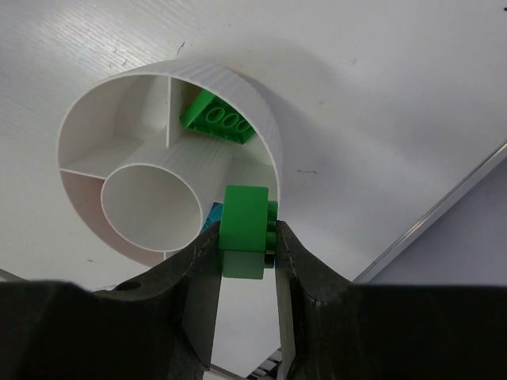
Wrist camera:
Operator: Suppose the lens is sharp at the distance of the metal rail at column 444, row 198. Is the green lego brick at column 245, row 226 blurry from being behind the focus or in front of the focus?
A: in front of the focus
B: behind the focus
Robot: A
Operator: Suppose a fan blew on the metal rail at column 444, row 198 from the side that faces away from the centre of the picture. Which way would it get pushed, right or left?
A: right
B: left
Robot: B
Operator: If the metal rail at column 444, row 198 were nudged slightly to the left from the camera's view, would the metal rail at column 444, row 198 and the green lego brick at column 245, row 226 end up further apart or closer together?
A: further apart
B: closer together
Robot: B
